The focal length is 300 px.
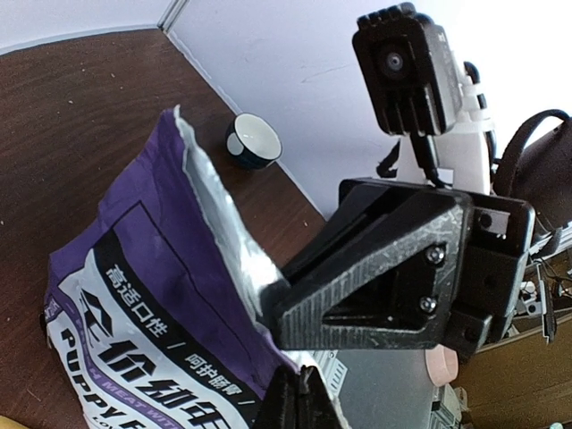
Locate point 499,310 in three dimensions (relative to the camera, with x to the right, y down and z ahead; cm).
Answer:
(8.6, 3.6, 10.2)

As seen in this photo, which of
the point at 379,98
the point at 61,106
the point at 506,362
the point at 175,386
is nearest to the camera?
the point at 379,98

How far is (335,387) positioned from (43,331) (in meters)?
0.461

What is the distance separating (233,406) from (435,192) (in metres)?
0.142

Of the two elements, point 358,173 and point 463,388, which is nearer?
point 358,173

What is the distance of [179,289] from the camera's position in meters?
0.123

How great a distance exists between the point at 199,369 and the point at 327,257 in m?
0.088

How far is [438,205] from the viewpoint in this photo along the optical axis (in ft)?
0.330

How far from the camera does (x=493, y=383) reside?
2.051 meters

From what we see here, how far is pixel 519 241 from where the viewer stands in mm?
96

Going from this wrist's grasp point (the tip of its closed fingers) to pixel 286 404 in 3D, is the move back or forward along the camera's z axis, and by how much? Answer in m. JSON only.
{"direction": "back", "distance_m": 0.024}

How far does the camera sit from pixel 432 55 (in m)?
0.089

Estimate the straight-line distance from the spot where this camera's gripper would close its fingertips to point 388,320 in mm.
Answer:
41

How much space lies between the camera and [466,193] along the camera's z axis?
11.6cm

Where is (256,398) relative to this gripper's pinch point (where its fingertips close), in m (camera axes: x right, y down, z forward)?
(-0.019, 0.032, 0.036)

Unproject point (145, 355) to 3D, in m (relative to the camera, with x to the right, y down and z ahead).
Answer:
(-0.080, 0.071, 0.137)

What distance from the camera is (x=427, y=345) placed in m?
0.110

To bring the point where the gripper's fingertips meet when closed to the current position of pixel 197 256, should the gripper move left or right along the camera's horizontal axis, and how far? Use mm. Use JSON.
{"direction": "left", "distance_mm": 39}

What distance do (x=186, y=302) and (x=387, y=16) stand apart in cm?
14.3

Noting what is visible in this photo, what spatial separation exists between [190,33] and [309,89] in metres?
0.350

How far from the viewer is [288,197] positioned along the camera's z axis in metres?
0.637

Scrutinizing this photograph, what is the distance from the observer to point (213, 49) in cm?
63.3

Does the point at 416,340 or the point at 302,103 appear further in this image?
the point at 302,103

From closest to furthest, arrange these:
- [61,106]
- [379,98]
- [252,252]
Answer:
[252,252] → [379,98] → [61,106]

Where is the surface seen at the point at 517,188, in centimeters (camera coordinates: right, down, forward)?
(13.3, -2.1, 14.5)

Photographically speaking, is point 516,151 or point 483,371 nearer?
point 516,151

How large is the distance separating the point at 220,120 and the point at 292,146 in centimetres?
18.6
